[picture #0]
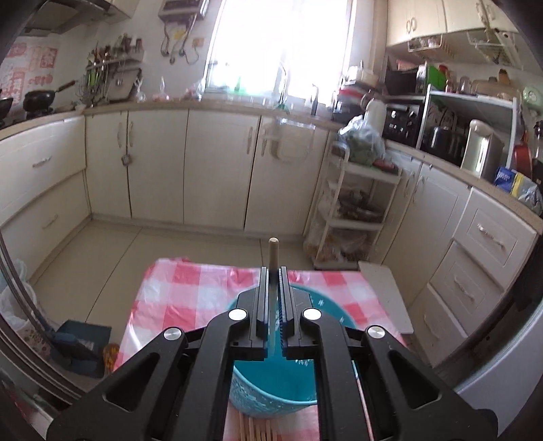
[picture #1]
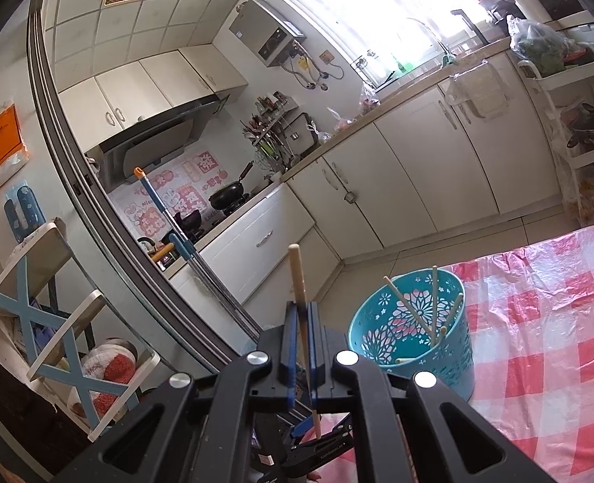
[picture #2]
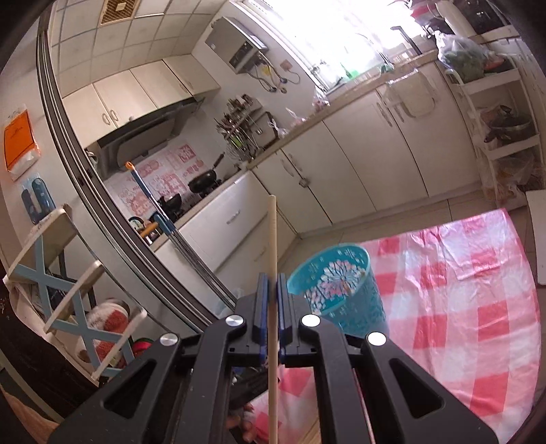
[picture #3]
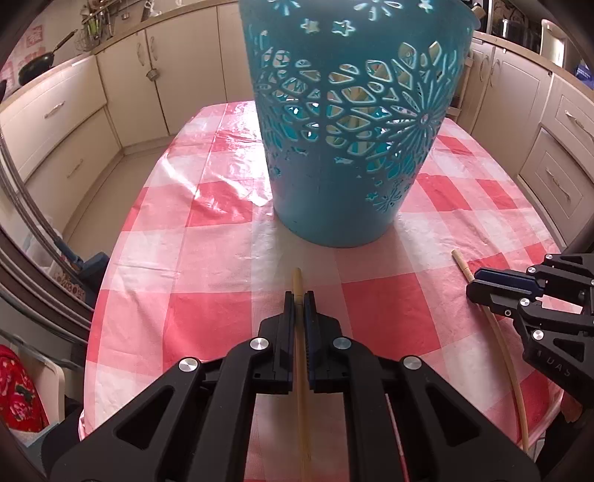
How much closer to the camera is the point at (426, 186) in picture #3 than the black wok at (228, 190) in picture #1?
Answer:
1379 millimeters
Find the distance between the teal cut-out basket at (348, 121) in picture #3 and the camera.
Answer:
80 millimeters
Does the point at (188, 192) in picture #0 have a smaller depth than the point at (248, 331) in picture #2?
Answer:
No
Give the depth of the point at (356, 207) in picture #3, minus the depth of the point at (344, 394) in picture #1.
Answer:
59 millimeters
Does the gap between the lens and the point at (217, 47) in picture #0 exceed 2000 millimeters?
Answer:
No
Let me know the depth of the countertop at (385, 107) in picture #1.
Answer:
953 millimeters
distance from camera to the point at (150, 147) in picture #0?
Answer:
940 millimeters
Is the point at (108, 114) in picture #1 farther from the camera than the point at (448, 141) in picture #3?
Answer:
Yes
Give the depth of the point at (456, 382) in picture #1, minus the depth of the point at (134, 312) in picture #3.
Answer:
66 millimeters
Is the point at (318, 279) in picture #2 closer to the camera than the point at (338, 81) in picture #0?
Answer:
Yes
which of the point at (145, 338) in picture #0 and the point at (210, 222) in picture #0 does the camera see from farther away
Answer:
The point at (210, 222) in picture #0
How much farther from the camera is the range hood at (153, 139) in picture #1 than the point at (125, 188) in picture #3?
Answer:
439 millimeters
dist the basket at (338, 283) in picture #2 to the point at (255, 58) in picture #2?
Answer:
1814 millimeters
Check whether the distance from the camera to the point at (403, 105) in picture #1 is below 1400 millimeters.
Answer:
Yes
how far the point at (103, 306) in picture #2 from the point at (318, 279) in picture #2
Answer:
499 millimeters
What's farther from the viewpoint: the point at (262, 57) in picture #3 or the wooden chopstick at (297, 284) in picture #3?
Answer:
The wooden chopstick at (297, 284) in picture #3
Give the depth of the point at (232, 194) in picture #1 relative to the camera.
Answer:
1591 millimeters
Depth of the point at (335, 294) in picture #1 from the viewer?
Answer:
1539 millimeters
